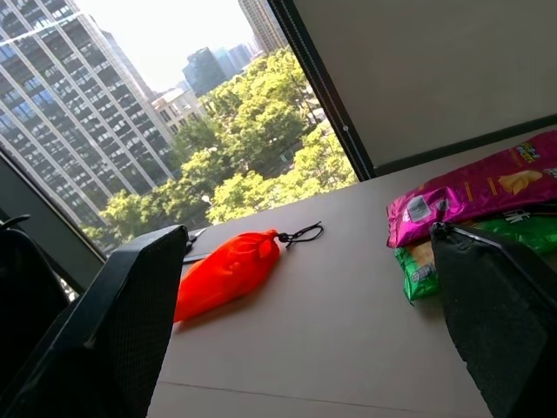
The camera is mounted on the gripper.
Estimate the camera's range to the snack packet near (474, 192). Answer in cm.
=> 31.8 centimeters
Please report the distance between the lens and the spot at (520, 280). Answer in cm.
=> 6.4 centimeters
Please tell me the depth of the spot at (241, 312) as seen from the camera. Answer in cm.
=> 48.0 centimeters
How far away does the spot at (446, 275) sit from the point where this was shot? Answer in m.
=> 0.090 meters
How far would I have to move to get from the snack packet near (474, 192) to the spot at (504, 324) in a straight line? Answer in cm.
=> 29.1 centimeters
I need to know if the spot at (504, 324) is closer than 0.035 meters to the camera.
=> no
